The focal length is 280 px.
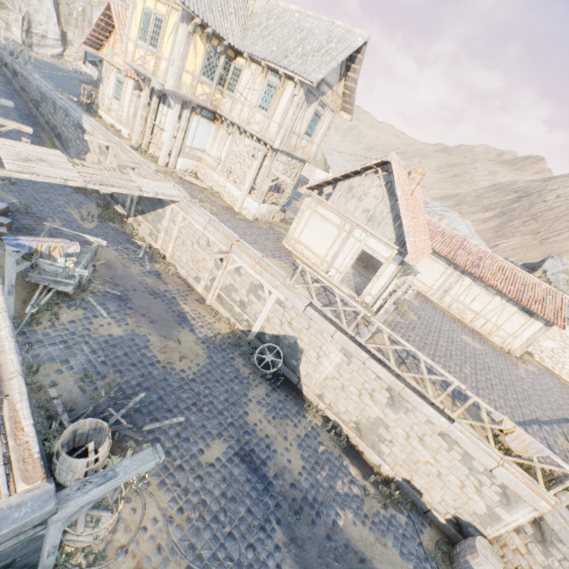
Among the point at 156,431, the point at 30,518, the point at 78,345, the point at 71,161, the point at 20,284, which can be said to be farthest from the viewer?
the point at 71,161

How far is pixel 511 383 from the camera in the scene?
14188mm

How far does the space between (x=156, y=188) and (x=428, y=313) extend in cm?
1636

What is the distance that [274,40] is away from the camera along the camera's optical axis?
13.8 m

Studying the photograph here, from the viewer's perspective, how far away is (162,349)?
10273 mm

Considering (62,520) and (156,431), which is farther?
(156,431)

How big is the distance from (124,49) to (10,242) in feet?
42.7

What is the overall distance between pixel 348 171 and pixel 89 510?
1315 centimetres

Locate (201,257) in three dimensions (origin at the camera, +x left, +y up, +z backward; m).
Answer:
(4.00, 1.31, -13.70)

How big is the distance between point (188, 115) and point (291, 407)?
15.4m

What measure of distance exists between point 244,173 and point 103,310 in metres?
10.1

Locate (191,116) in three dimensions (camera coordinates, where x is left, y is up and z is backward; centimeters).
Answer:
(504, 909, -1543)

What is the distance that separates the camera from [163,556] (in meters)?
6.02

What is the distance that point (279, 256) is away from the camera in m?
13.7

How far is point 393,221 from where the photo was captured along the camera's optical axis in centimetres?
1209

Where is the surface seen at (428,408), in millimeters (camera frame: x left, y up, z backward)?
(-4617, -3988, -9148)

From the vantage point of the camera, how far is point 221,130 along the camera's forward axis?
53.9 ft

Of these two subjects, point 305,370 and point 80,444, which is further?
point 305,370

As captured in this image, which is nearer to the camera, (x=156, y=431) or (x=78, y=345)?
(x=156, y=431)

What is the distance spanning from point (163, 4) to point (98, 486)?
17.5 meters

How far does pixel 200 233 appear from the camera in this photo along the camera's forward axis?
13.5 m

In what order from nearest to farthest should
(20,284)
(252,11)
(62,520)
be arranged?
1. (62,520)
2. (20,284)
3. (252,11)

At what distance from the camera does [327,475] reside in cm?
927
